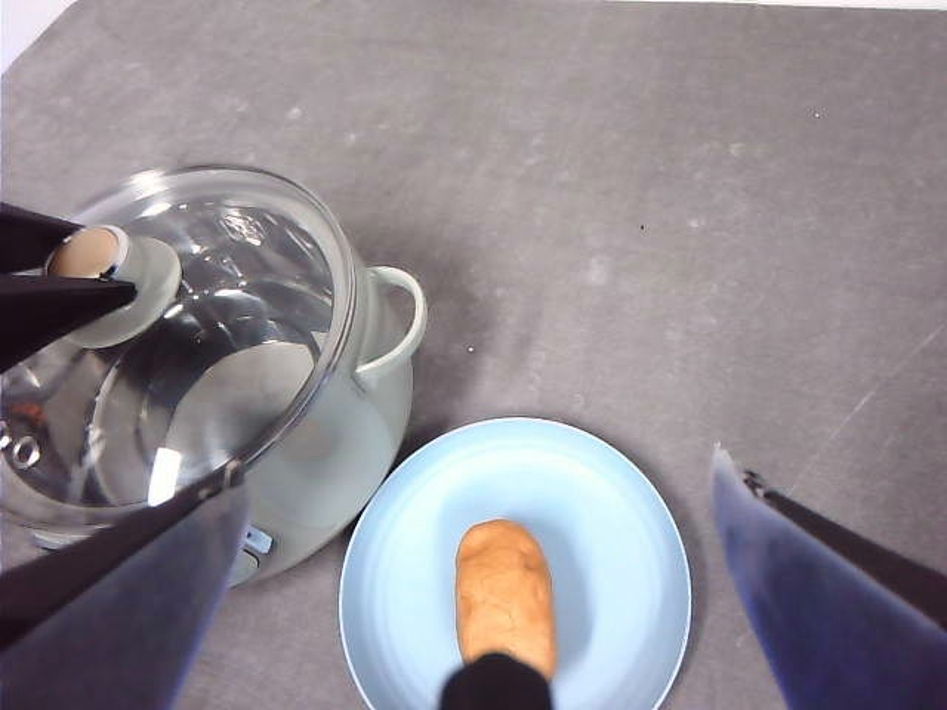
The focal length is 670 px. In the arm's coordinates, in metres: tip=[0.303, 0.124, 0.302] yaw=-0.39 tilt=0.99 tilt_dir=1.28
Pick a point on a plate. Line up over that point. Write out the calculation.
Plate: at (592, 505)
Going straight down, the gripper lands at: (556, 700)
Error right in the image ≈ 0.028 m
Error up in the image ≈ 0.106 m
Image right, in the arm's axes = (cos(yaw), sin(yaw)) = (cos(-0.39), sin(-0.39)) = (0.925, -0.380)
Image up, in the arm's axes = (-sin(yaw), cos(yaw)) = (0.380, 0.925)
Move = error right · image right + error up · image up = 0.028 · (0.925, -0.380) + 0.106 · (0.380, 0.925) = (0.066, 0.087) m
Target = tip + move = (0.303, 0.124) + (0.066, 0.087) = (0.369, 0.211) m
Distance to move = √(0.066² + 0.087²) = 0.109 m
Lined up before moving (within 0.02 m)? 0.109 ≥ 0.02, so no
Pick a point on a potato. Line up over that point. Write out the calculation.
Potato: at (503, 590)
Going straight down, the gripper lands at: (556, 700)
Error right in the image ≈ -0.022 m
Error up in the image ≈ 0.042 m
Image right, in the arm's axes = (cos(yaw), sin(yaw)) = (cos(-0.39), sin(-0.39)) = (0.925, -0.380)
Image up, in the arm's axes = (-sin(yaw), cos(yaw)) = (0.380, 0.925)
Move = error right · image right + error up · image up = -0.022 · (0.925, -0.380) + 0.042 · (0.380, 0.925) = (-0.004, 0.047) m
Target = tip + move = (0.303, 0.124) + (-0.004, 0.047) = (0.299, 0.171) m
Distance to move = √((-0.004)² + 0.047²) = 0.047 m
Lined up before moving (within 0.02 m)? 0.047 ≥ 0.02, so no
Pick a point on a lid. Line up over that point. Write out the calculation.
Lid: at (194, 357)
Going straight down, the gripper lands at: (556, 700)
Error right in the image ≈ -0.252 m
Error up in the image ≈ 0.223 m
Image right, in the arm's axes = (cos(yaw), sin(yaw)) = (cos(-0.39), sin(-0.39)) = (0.925, -0.380)
Image up, in the arm's axes = (-sin(yaw), cos(yaw)) = (0.380, 0.925)
Move = error right · image right + error up · image up = -0.252 · (0.925, -0.380) + 0.223 · (0.380, 0.925) = (-0.148, 0.302) m
Target = tip + move = (0.303, 0.124) + (-0.148, 0.302) = (0.155, 0.426) m
Distance to move = √((-0.148)² + 0.302²) = 0.336 m
Lined up before moving (within 0.02 m)? 0.336 ≥ 0.02, so no
